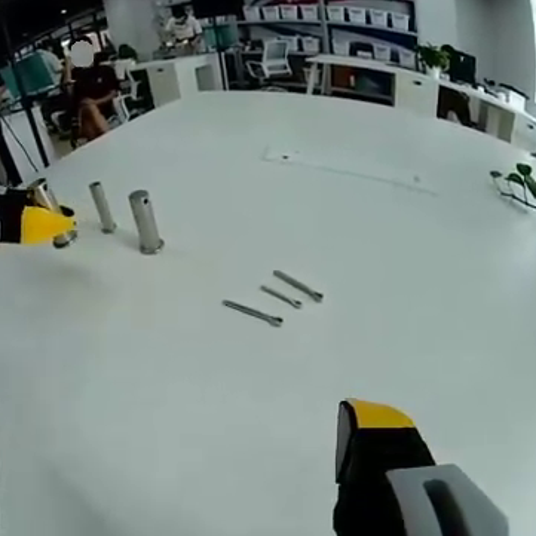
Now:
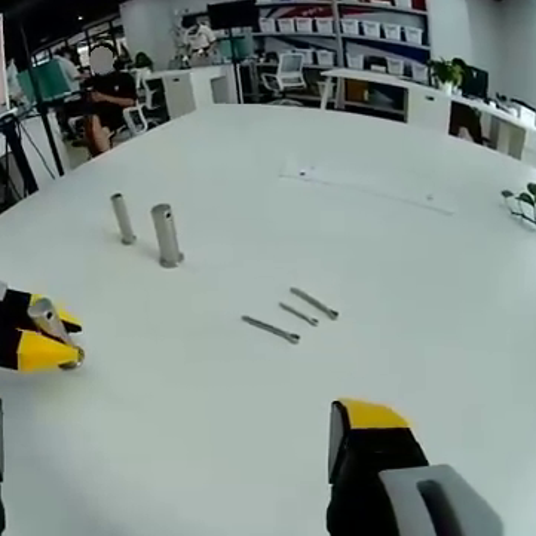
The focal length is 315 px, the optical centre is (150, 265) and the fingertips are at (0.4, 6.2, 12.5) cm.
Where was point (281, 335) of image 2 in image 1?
[263, 319]
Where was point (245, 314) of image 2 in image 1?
[227, 298]
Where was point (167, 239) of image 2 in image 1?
[146, 226]
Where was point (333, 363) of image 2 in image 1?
[317, 346]
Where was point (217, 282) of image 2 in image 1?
[198, 268]
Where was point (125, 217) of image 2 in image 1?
[104, 205]
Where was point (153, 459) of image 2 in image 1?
[139, 449]
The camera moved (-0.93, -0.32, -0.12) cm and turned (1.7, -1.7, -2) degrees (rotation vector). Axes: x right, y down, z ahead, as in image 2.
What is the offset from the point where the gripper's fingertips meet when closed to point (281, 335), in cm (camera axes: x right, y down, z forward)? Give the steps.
Same point in image 1: (263, 319)
Lens distortion: too large to triangulate
Estimated depth ≈ 23.1 cm
Right of the camera ≈ 10.4 cm
Down from the camera ≈ 5.6 cm
Offset = (right, down, depth) - fingertips = (10.4, 5.6, 23.1) - (0.4, 6.2, 12.5) = (10.0, -0.6, 10.6) cm
Between the fingers? no
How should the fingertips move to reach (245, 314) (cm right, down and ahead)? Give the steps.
Same point in image 1: (227, 298)
Lens distortion: small
Without the rotation = (227, 298) rotated by (-1.7, 1.7, 2) degrees = (236, 311)
Shift in x = 236 - 245 = -9 px, too small to triangulate
Estimated depth ≈ 25.9 cm
Right of the camera ≈ 8.1 cm
Down from the camera ≈ 4.1 cm
Offset = (right, down, depth) - fingertips = (8.1, 4.1, 25.9) - (0.4, 6.2, 12.5) = (7.7, -2.1, 13.4) cm
Between the fingers? no
